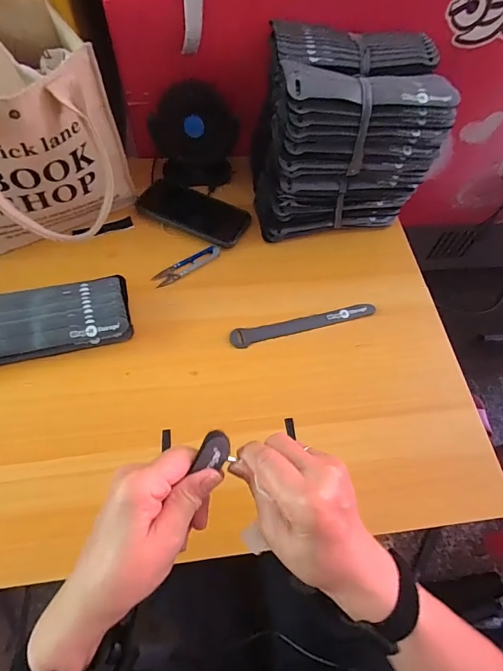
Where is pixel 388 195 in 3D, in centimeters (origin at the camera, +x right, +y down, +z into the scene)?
(19.5, -19.9, 55.5)

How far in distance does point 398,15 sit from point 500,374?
0.905 metres

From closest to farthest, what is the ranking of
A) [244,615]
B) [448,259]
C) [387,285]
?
1. [244,615]
2. [387,285]
3. [448,259]

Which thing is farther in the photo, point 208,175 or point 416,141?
point 208,175

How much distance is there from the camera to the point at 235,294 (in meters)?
0.524

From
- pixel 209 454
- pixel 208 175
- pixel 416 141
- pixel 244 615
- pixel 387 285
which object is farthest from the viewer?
pixel 208 175

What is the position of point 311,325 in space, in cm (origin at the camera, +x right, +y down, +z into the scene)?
(7.9, -1.3, 51.3)

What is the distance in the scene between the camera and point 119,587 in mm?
238

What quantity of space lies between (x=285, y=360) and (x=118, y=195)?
34.2 cm

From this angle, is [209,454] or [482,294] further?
[482,294]

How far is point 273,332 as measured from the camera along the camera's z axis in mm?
504

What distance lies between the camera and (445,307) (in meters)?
1.332

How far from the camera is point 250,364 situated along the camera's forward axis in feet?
1.605

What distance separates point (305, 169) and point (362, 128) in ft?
0.262

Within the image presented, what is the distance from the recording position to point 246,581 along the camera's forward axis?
44.3 centimetres

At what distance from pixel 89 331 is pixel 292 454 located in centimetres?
29.9

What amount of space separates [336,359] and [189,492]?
286mm

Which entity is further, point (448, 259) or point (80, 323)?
point (448, 259)

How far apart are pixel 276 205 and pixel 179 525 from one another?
417 mm

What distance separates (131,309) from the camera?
50.7cm

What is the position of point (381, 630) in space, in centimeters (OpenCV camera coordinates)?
(9.1, 20.6, 27.2)

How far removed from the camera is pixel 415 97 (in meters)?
0.445

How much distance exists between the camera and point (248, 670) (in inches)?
15.67
